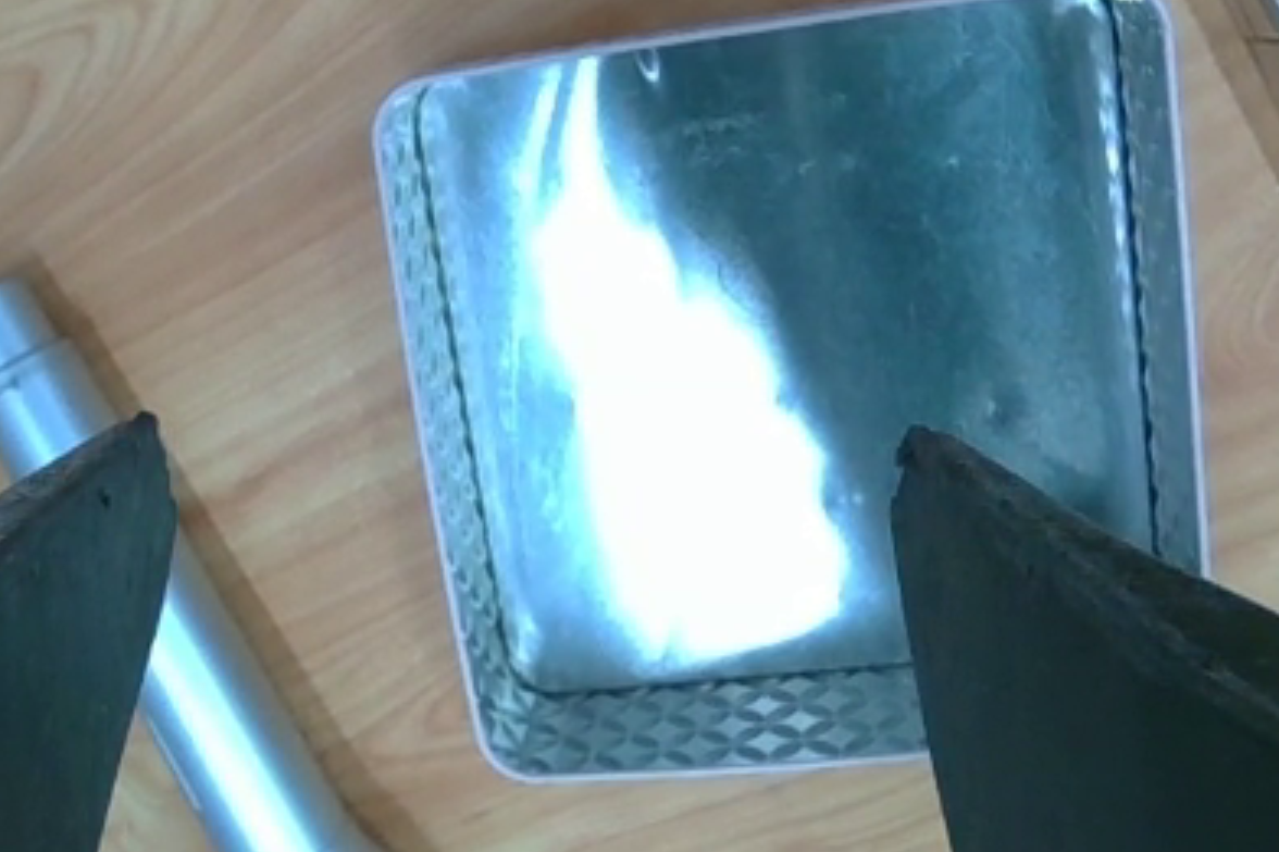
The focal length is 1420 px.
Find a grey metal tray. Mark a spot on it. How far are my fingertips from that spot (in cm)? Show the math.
Where the fingertips would meet: at (529, 457), depth ≈ 14.9 cm
Grey metal tray: at (791, 236), depth ≈ 35.2 cm
Ahead = object depth - fingertip depth = 35.2 - 14.9 = 20.3 cm
Right of the fingertips ≈ 6.3 cm
Down from the fingertips ≈ -3.1 cm
Total distance = √(ahead² + right² + down²) = √(20.3² + 6.3² + (-3.1)²) = 21.5 cm
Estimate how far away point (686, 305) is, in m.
0.359
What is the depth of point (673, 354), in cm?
36.2
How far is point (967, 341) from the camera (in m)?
0.352
